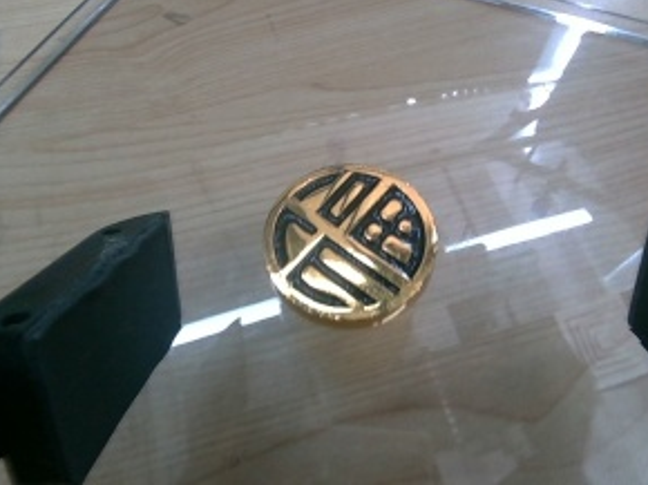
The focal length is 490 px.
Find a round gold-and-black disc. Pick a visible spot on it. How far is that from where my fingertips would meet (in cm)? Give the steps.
Where the fingertips would meet: at (401, 249), depth ≈ 11.4 cm
Round gold-and-black disc: at (351, 240), depth ≈ 9.5 cm
Ahead = object depth - fingertip depth = 9.5 - 11.4 = -1.9 cm
Right of the fingertips ≈ -1.1 cm
Down from the fingertips ≈ -0.3 cm
Straight-line distance = √(ahead² + right² + down²) = √((-1.9)² + (-1.1)² + (-0.3)²) = 2.2 cm
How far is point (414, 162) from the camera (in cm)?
14.1
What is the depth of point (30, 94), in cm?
15.3
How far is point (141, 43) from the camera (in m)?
0.164
